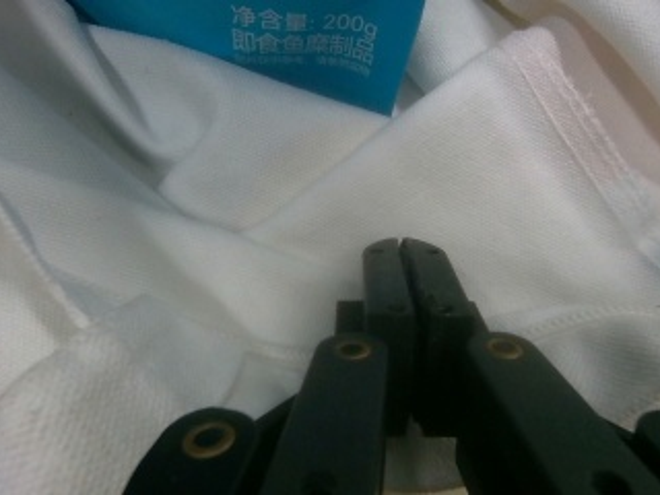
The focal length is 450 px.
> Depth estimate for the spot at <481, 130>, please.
approximately 13.4 cm
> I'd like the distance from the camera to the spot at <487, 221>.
approximately 13.7 cm
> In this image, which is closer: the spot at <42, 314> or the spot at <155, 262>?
the spot at <42, 314>
